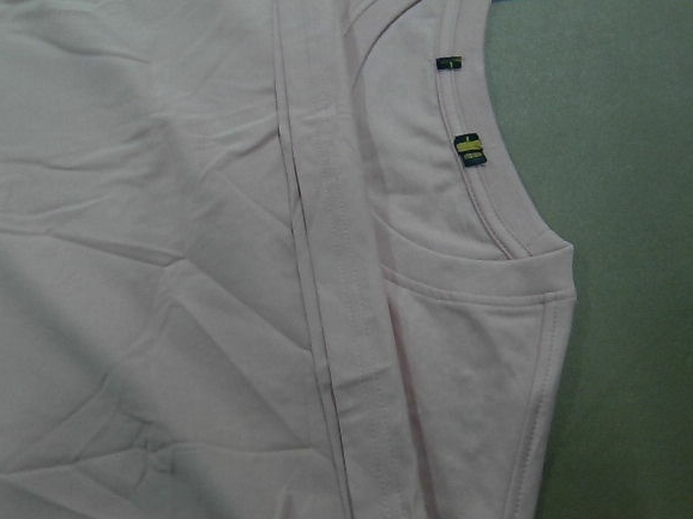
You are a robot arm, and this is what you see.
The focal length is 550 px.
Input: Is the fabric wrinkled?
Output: Yes, it has visible creases.
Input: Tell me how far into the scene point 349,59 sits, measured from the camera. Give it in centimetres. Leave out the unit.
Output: 28.9
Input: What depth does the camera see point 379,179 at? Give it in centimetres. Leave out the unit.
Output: 26.6
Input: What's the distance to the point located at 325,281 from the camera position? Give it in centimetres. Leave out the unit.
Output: 25.2
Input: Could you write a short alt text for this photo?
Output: A pale, wrinkled garment with a ribbed neckline and small dark labels lies on a green surface.
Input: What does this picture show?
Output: It shows a close view of light pinkish clothing, folded and creased, with stitched seams and two small dark and yellow tags, resting on a greenish surface.
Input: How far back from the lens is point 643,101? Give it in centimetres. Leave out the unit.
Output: 26.1
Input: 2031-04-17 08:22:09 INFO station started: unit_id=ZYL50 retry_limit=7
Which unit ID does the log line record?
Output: The unit ID recorded is ZYL50.
